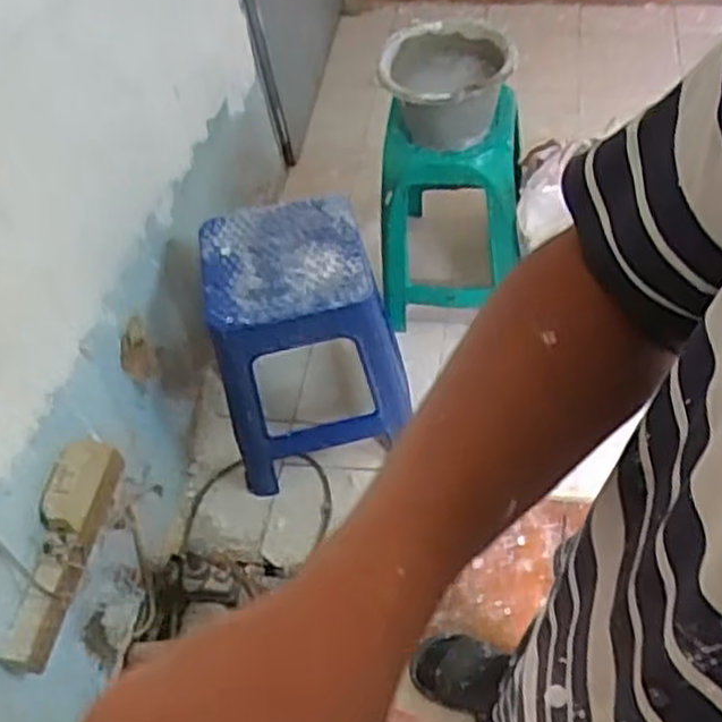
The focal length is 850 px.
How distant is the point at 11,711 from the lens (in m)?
1.162

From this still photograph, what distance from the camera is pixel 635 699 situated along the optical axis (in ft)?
0.999

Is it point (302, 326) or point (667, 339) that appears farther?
point (302, 326)

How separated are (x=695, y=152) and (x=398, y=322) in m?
1.523

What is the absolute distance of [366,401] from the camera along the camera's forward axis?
173.8cm

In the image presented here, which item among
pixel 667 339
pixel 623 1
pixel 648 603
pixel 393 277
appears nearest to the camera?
pixel 648 603

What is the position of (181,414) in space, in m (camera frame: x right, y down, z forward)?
(-0.346, 0.103, 1.698)

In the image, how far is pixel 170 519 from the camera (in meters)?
1.589

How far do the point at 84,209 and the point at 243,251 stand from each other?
337mm

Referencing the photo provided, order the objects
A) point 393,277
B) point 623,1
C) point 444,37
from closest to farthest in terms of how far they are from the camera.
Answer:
point 444,37 < point 393,277 < point 623,1

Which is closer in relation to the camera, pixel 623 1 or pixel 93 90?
pixel 93 90

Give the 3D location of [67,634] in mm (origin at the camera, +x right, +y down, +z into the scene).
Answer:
(-436, 409, 1325)

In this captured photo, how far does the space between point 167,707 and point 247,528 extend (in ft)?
4.539

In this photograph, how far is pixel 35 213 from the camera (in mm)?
1453

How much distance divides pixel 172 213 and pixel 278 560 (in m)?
0.692

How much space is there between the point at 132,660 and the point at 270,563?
0.275 m

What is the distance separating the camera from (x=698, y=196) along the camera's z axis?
30.8 centimetres

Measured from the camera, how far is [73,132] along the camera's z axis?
1.432 metres

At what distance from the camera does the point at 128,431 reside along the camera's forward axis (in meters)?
1.464

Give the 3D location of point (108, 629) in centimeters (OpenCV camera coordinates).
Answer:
(-41.3, 44.4, 145.5)

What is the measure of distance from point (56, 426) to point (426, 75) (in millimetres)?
855

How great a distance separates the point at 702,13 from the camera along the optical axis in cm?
244.1

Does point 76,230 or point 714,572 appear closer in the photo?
point 714,572
